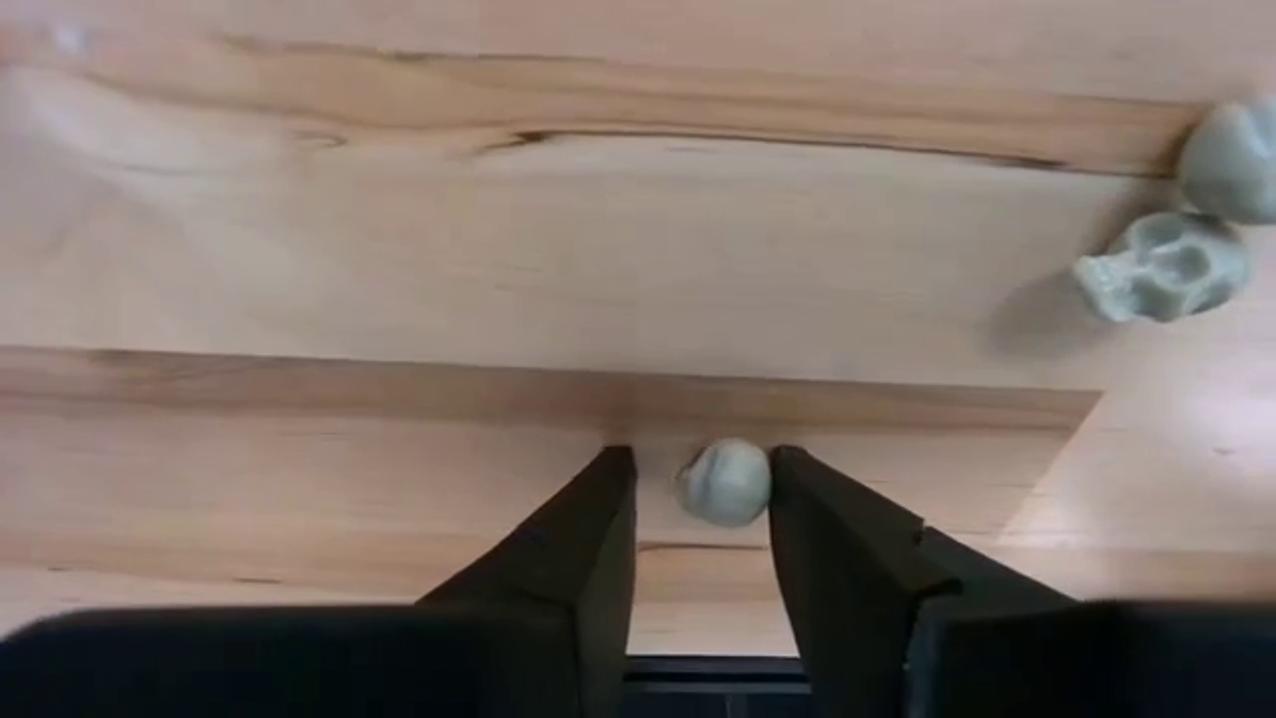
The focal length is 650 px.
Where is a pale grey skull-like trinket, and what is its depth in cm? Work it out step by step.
Location: (1171, 270)
Endpoints: (1093, 305), (1234, 234)
Span in the image = sqrt((1234 - 1093)^2 + (305 - 234)^2) = 158 px
Physical span ≈ 1.8 cm
Distance from the camera = focal length * physical span / span in the image = 650 * 1.8 / 158 = 7.4 cm
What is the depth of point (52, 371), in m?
0.10
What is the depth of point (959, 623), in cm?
5.3
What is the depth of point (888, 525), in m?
0.07
